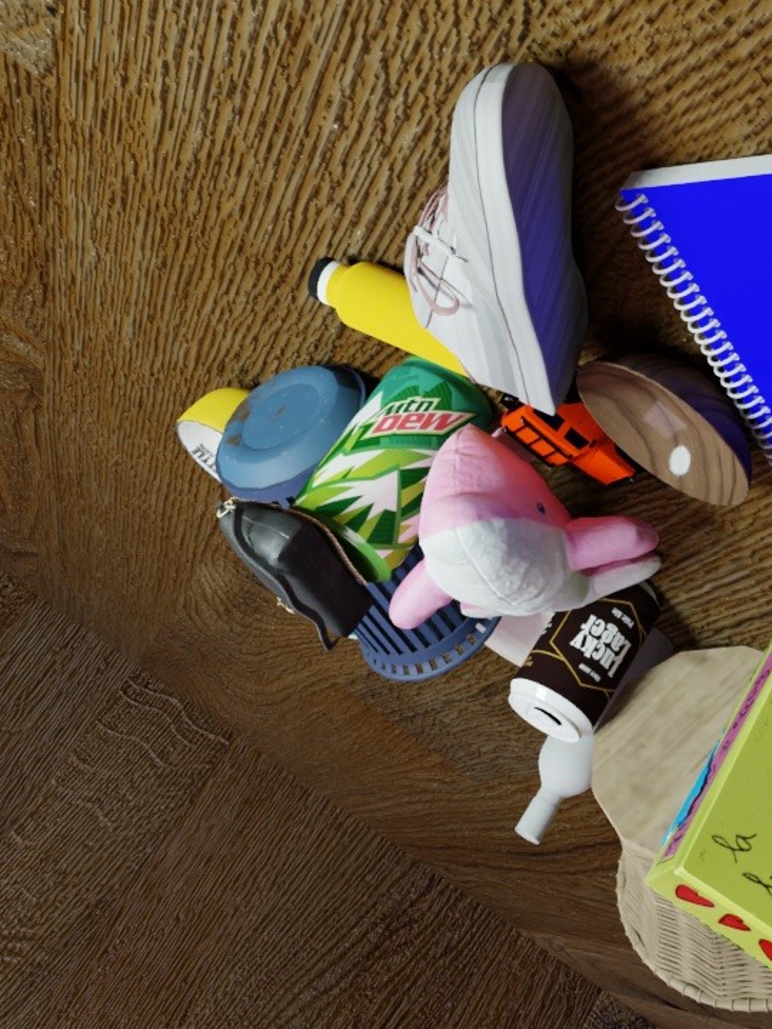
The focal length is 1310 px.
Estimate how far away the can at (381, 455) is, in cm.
89.6
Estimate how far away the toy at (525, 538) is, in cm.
88.1
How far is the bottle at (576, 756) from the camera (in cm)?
105.8
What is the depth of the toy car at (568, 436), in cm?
82.0
